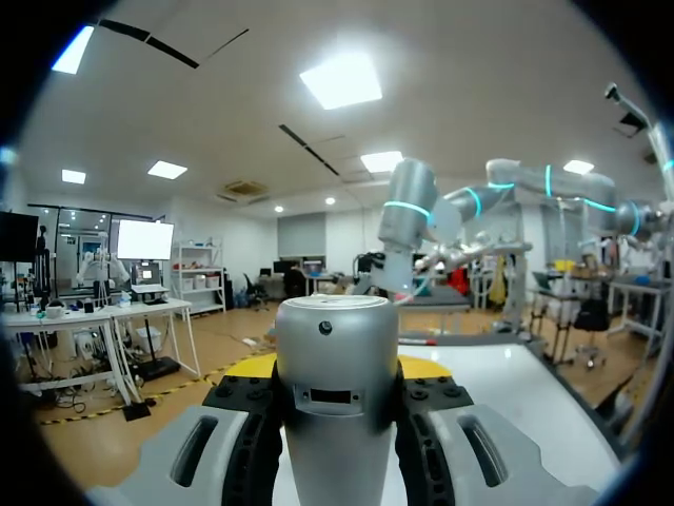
Estimate the true distance between the spot at pixel [241, 190] and the spot at pixel [339, 144]. Tell me briefly. Estimated: 7.7 feet.
depth from camera for the spot at pixel [339, 144]
Tell me briefly. About 8.8 feet from the camera.
Camera-wise, the spot at pixel [489, 100] or the spot at pixel [298, 333], which is closer? Answer in a sentence. The spot at pixel [298, 333] is in front.
What's the distance to the spot at pixel [164, 236] from the camera position? Answer in a sentence. Its depth is about 5.4 feet.
How far is the spot at pixel [241, 190] from me, looking through this camera? Tell me briefly. 13.1 feet, roughly.
Range to the spot at pixel [197, 207]? Tell me briefly. 13.4 feet.
I'd like the distance from the camera to the spot at pixel [212, 229]. Answer in a sentence. The spot at pixel [212, 229] sits about 14.6 feet away.
